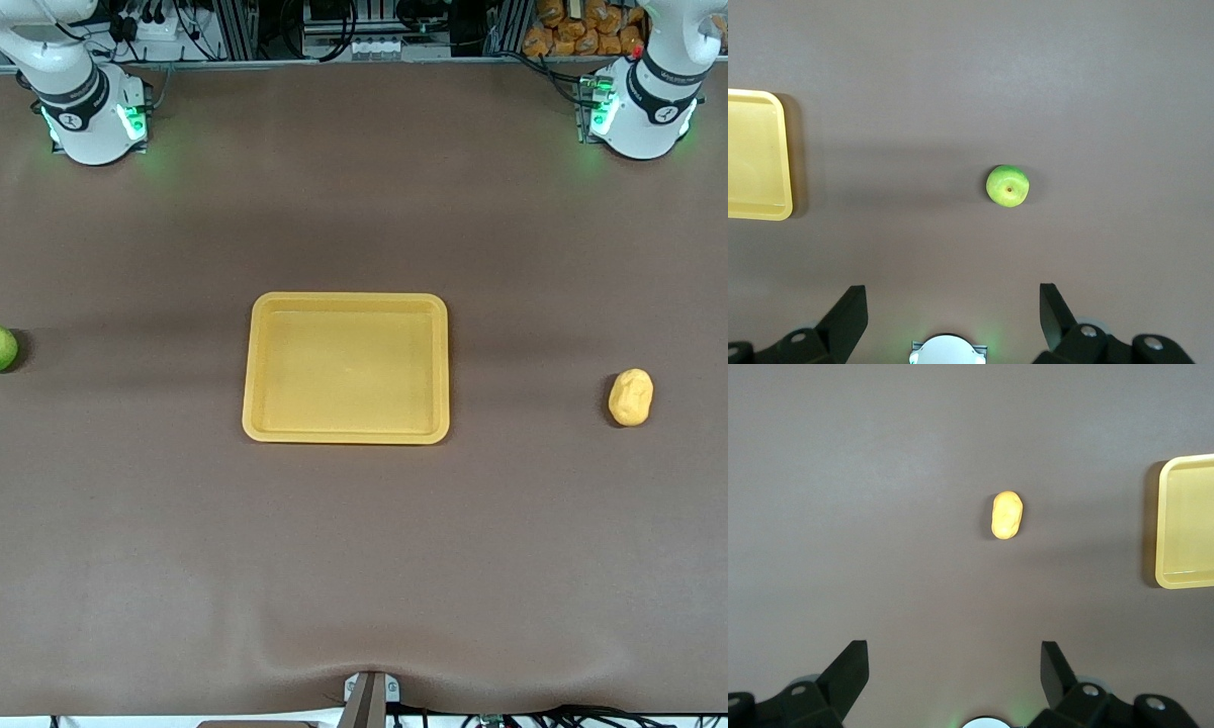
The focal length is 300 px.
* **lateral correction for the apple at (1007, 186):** right by 8 cm
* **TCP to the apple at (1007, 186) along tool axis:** 39 cm
